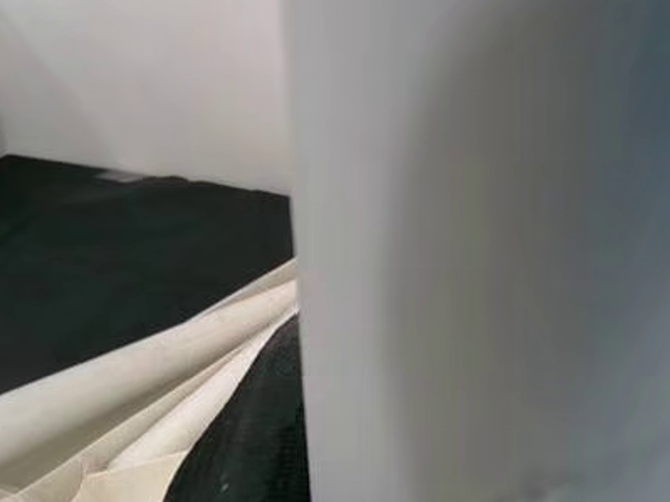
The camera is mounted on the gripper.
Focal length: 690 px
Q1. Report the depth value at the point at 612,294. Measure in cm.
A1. ~5.0cm.

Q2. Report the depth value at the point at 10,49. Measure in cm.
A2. ~84.7cm.

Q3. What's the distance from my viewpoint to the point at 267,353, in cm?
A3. ~8.8cm.

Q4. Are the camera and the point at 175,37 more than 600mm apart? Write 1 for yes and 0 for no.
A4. 1

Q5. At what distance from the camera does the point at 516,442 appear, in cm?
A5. ~5.6cm.

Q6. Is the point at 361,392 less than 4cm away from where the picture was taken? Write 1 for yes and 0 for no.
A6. 0

